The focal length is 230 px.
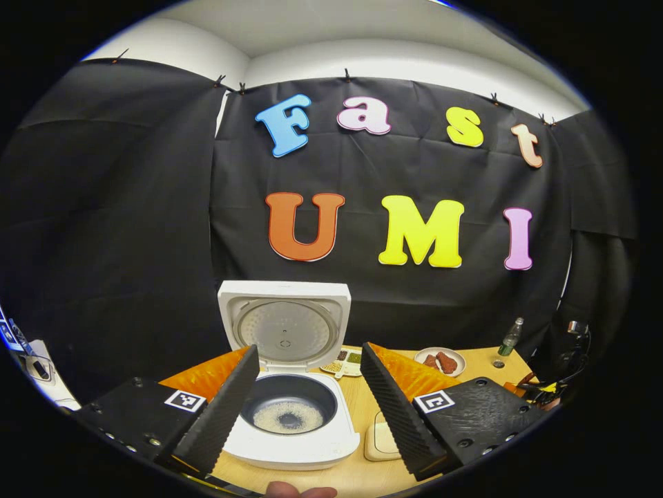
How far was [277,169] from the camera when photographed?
870 mm

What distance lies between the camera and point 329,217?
85.4 cm

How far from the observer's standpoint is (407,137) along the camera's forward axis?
2.499 ft

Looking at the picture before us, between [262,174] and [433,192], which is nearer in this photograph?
[433,192]

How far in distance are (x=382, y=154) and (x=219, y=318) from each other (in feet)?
3.626

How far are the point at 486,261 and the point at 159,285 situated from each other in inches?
51.38

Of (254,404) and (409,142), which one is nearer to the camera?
(254,404)

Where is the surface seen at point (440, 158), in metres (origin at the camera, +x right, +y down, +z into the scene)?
(0.448, -0.416, 0.745)

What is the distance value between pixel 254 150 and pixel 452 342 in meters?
1.318

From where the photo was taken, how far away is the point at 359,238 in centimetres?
84.0

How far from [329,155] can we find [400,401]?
0.914 metres

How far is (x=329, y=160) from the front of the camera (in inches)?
32.75

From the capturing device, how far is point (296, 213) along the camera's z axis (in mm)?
874

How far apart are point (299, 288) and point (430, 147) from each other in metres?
0.806

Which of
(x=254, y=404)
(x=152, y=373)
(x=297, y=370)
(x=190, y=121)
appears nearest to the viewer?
(x=254, y=404)

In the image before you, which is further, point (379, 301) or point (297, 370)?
point (379, 301)

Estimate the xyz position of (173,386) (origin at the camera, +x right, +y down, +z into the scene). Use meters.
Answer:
(-0.075, 0.076, 0.065)

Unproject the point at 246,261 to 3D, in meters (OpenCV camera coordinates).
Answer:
(-0.367, 0.063, 0.907)

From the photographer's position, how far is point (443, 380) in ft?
0.272

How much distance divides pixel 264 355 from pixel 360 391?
12.19 inches

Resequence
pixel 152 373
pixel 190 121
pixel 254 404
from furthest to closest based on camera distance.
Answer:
pixel 190 121 → pixel 152 373 → pixel 254 404

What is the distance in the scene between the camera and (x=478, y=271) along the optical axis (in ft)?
2.471

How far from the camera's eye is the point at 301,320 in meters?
0.386
